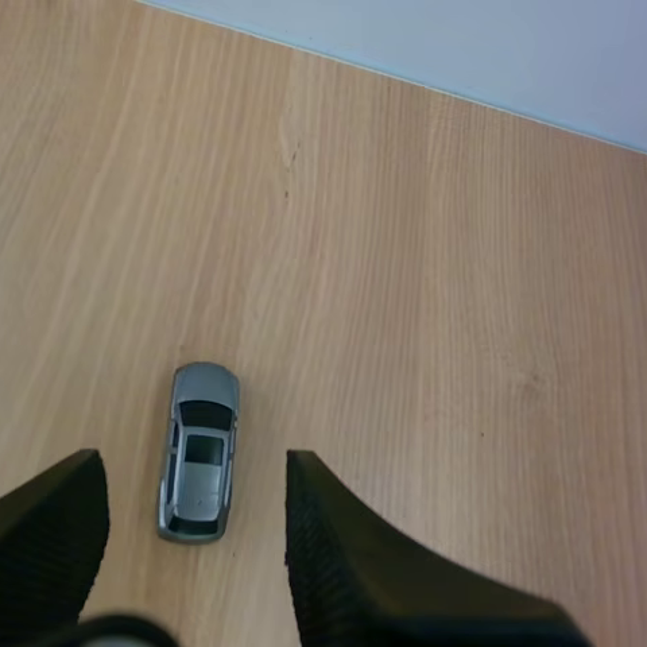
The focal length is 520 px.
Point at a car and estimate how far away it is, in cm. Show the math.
Pixel: (200, 449)
Endpoints: (190, 542), (207, 362)
Span in the image = √((207 - 190)² + (542 - 362)²) = 181 px
True span ≈ 6.7 cm
Depth = focal length · true span / span in the image = 520 · 6.7 / 181 = 19.2 cm
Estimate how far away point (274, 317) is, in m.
0.236
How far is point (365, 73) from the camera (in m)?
0.296
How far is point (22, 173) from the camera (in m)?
0.234
